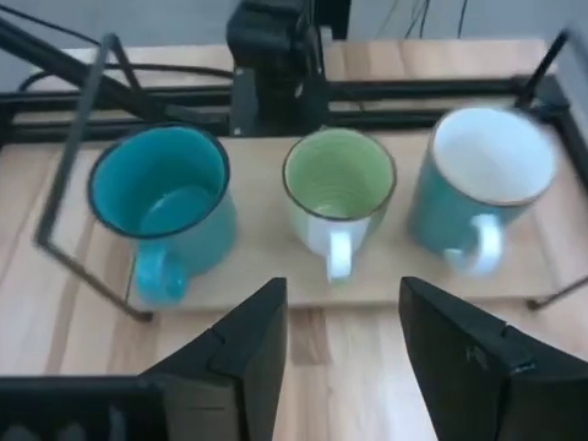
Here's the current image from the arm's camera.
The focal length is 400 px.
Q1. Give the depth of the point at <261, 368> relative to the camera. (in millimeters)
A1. Approx. 72mm.

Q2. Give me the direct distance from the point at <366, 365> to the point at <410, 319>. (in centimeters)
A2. Approx. 30.8cm.

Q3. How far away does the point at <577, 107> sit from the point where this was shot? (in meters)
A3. Approx. 0.511m.

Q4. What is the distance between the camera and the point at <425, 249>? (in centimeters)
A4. Approx. 38.2cm.

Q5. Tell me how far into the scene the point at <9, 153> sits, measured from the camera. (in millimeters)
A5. Approx. 510mm.

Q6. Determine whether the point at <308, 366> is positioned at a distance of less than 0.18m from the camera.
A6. No.

